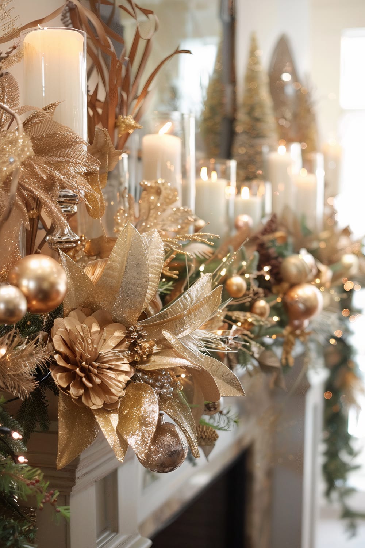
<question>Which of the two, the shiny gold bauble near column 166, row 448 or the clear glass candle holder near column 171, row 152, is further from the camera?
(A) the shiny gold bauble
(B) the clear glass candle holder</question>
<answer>(B)</answer>
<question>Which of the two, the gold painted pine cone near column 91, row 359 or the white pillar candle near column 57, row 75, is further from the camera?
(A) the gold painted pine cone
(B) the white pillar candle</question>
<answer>(B)</answer>
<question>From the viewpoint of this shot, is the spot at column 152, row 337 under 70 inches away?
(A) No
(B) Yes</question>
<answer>(B)</answer>
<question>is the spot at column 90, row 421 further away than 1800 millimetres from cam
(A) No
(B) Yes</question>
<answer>(A)</answer>
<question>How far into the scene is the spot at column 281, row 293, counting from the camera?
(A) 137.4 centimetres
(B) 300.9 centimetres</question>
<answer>(A)</answer>
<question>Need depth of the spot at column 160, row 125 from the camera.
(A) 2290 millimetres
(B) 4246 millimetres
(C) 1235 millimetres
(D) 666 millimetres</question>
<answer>(C)</answer>
